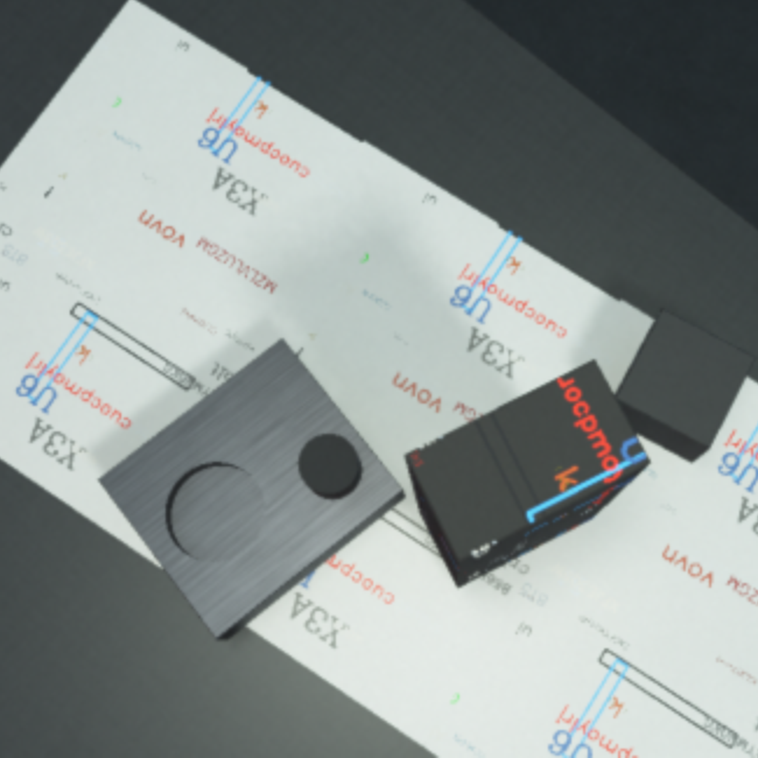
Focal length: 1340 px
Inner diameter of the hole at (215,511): 5 centimeters
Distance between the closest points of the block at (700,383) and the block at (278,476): 11 centimeters
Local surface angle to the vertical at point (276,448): 90 degrees
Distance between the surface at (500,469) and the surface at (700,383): 20 centimeters
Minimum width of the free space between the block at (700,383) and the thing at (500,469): 3 centimeters
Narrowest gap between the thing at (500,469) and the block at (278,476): 1 centimeter
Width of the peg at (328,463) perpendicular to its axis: 3 centimeters
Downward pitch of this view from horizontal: 78 degrees
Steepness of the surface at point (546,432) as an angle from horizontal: 0 degrees
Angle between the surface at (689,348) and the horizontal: 0 degrees
